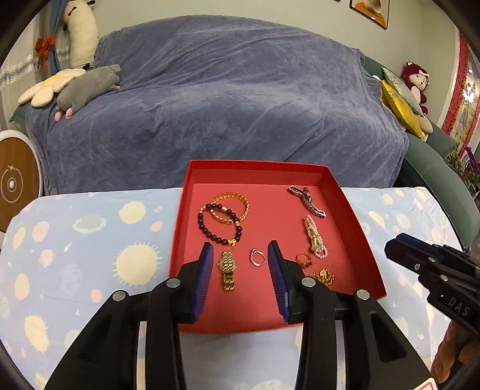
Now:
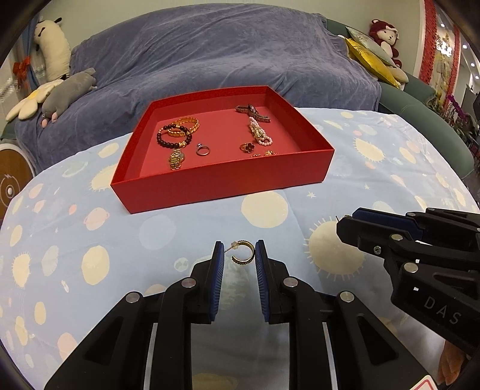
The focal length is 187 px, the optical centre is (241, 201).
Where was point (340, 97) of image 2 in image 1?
[371, 150]
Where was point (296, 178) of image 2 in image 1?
hidden
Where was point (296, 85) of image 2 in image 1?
[332, 133]
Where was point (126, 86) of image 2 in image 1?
[151, 98]
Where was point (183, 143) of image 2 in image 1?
[233, 241]
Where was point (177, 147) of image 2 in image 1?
[225, 244]
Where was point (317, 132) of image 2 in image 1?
[377, 268]
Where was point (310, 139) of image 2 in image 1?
[365, 266]
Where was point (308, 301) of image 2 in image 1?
on the gripper
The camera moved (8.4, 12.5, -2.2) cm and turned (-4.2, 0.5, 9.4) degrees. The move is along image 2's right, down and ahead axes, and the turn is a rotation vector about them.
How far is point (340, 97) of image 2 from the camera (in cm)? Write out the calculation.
Same point in image 1: (371, 150)
Lens distortion: too large to triangulate
Depth ≈ 77.5 cm
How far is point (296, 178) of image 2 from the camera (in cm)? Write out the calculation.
Same point in image 1: hidden, so can't triangulate
Depth ≈ 20.3 cm
